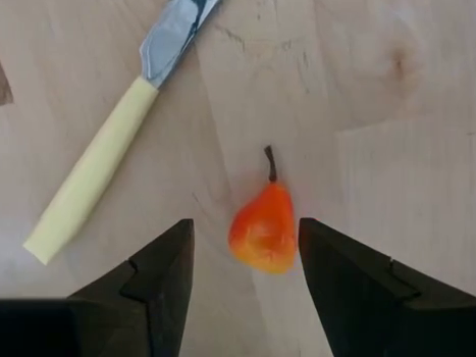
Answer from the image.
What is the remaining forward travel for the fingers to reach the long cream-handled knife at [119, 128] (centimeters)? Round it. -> 4 centimeters
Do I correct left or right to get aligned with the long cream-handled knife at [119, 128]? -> left
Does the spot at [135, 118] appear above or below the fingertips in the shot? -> above
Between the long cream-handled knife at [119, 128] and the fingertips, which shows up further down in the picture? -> the fingertips
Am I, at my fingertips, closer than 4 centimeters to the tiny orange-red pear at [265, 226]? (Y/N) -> Y
